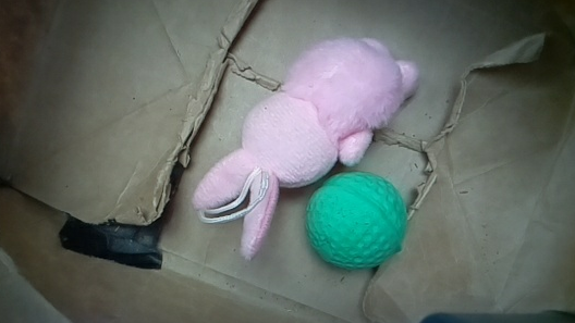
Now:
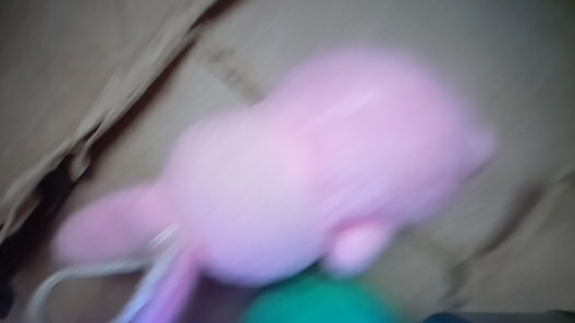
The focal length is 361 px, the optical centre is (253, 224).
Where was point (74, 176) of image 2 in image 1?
[185, 165]
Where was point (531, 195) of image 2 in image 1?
[457, 92]
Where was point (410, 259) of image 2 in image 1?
[392, 154]
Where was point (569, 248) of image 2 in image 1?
[491, 116]
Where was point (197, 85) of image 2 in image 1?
[237, 91]
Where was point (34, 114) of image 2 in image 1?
[148, 137]
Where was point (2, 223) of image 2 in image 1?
[162, 197]
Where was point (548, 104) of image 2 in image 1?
[452, 32]
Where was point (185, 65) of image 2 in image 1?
[226, 82]
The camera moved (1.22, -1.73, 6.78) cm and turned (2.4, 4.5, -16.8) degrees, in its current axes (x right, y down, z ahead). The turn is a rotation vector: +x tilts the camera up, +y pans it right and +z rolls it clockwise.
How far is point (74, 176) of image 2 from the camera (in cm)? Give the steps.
In image 1: (185, 165)
Lens distortion: small
Without the rotation = (185, 165) rotated by (-2.4, -4.5, 16.8) degrees = (174, 158)
Disparity in x = 174 - 74 = 100 px
Pixels from centre = 174 - 253 = -79 px
Depth = (focal length * move right - pixels from centre * move ahead) / disparity = (361 * 1.22 - (-79) * 6.78) / 100 = (440.42 - (-535.62)) / 100 = 976.04 / 100 = 9.8 cm
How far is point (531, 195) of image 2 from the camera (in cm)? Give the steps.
In image 1: (457, 92)
Lens distortion: too large to triangulate
Estimated depth ≈ 9.7 cm
